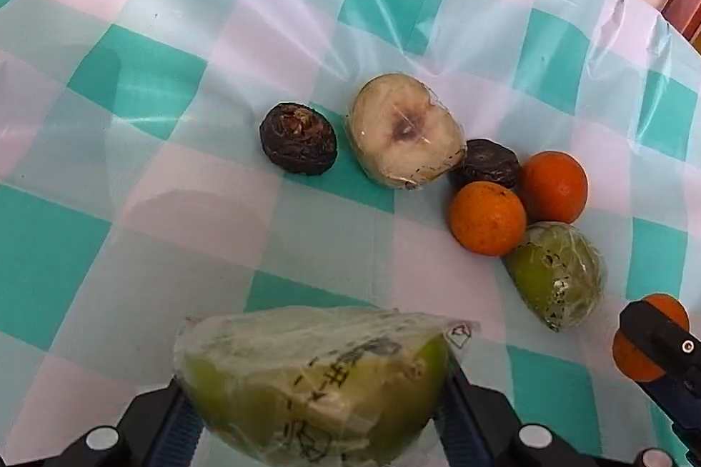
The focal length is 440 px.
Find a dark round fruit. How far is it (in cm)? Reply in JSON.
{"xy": [296, 139], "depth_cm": 19.8}
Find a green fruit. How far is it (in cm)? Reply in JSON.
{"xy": [555, 268], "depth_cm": 19.4}
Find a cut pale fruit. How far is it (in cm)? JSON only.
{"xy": [404, 139], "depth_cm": 21.4}
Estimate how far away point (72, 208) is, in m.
0.152
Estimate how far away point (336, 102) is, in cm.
23.5
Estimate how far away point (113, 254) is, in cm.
14.7
